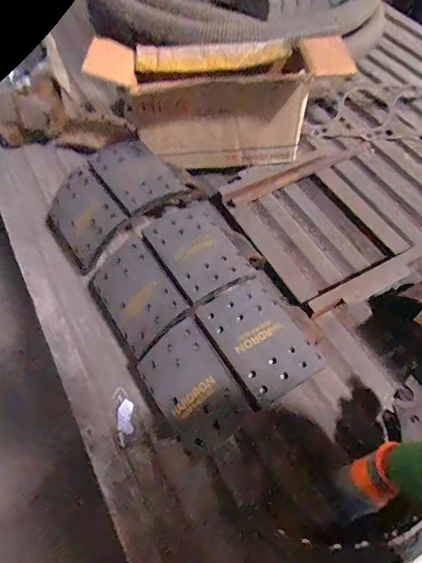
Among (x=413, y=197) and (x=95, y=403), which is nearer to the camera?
(x=95, y=403)

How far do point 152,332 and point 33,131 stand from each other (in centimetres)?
65.9

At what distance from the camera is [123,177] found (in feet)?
2.808

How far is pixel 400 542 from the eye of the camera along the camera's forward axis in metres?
0.498

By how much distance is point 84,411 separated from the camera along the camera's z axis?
0.751 meters

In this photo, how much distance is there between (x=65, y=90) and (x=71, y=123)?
81mm

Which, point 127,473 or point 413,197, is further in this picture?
point 413,197

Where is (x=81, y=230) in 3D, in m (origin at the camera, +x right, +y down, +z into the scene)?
(-0.264, -0.105, 0.826)

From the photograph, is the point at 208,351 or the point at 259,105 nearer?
the point at 208,351

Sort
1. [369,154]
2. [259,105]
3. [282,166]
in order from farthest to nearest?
[369,154], [282,166], [259,105]

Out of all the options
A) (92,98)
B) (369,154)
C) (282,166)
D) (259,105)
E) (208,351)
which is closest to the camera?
(208,351)

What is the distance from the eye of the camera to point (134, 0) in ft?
4.106

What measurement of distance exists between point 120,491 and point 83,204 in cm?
55.0

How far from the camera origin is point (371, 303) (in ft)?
2.798

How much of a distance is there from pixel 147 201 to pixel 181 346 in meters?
0.312

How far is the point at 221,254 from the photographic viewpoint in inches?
30.21

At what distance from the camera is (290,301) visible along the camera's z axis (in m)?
0.882

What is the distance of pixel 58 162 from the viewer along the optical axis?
1089 millimetres

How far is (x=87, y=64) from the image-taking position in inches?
33.34

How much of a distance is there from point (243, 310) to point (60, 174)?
676 millimetres

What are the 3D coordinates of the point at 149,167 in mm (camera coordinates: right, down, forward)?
(-133, -246, 873)

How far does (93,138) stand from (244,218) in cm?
46.0

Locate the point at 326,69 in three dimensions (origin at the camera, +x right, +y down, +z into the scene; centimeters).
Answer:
(26.8, -49.2, 93.5)
